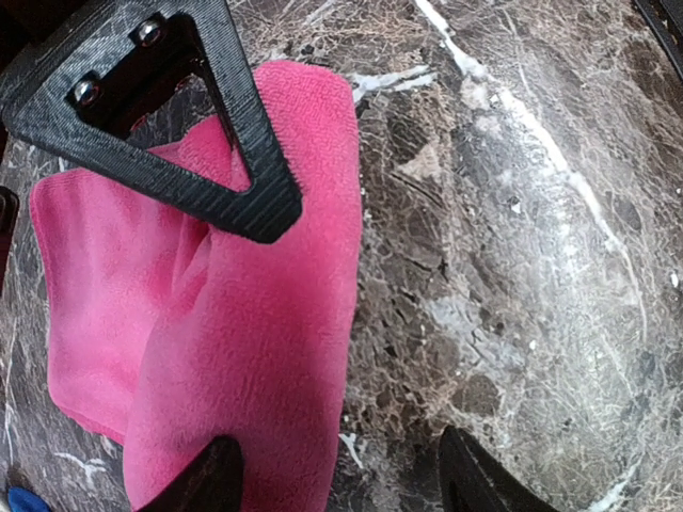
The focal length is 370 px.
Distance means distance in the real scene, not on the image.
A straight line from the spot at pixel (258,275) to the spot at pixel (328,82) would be 5.9 centimeters long.
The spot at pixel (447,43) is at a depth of 12.4 centimeters.
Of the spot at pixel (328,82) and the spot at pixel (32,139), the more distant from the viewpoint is the spot at pixel (328,82).
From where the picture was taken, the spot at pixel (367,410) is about 12.7 centimeters away.
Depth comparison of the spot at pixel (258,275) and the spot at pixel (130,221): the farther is the spot at pixel (130,221).
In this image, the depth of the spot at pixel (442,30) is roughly 12.4 centimeters.
